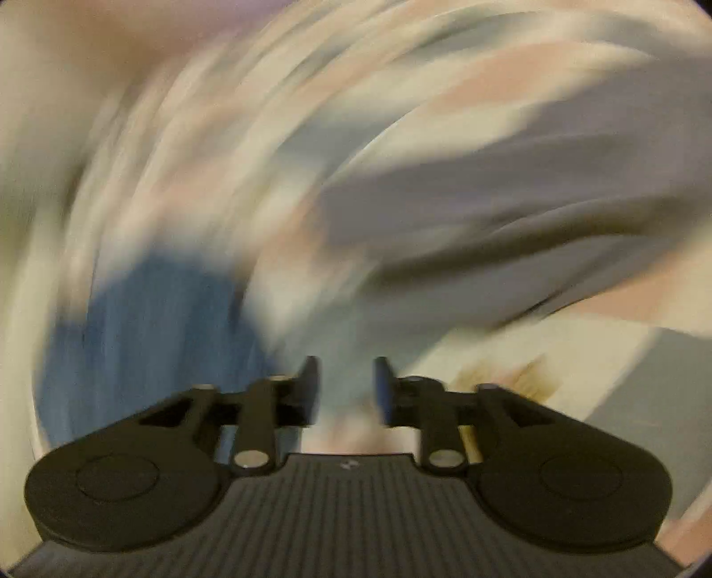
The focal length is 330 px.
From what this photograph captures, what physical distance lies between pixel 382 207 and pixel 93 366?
1.323 feet

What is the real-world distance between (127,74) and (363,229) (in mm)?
1824

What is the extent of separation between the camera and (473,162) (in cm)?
27.6

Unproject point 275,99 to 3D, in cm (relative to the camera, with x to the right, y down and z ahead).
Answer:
(-12.7, -31.4, 49.4)

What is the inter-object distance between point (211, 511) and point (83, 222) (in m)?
0.891

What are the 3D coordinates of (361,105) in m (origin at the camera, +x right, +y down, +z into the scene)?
(0.015, -0.231, 0.386)

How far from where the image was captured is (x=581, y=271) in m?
0.190

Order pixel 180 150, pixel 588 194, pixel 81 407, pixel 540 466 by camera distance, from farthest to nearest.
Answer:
1. pixel 180 150
2. pixel 81 407
3. pixel 588 194
4. pixel 540 466

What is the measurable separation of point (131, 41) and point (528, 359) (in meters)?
1.961

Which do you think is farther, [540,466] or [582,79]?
[582,79]

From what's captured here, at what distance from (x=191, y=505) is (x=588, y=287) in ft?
0.782

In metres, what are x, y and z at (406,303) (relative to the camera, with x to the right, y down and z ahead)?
(0.043, 0.014, 0.251)

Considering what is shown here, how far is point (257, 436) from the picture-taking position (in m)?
0.069

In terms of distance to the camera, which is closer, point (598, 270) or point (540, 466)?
point (540, 466)

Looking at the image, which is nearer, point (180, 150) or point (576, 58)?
point (576, 58)

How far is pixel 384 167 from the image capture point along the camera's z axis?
325 mm

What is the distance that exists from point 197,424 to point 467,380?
18.3 cm

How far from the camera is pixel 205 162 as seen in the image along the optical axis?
47.7 cm

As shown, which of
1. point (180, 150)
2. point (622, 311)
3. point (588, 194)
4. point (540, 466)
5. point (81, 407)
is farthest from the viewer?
point (180, 150)

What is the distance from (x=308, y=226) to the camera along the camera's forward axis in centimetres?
33.9

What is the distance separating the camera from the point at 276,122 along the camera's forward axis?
17.72 inches

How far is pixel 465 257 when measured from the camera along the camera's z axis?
0.791 ft

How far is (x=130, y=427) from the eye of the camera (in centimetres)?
6.2
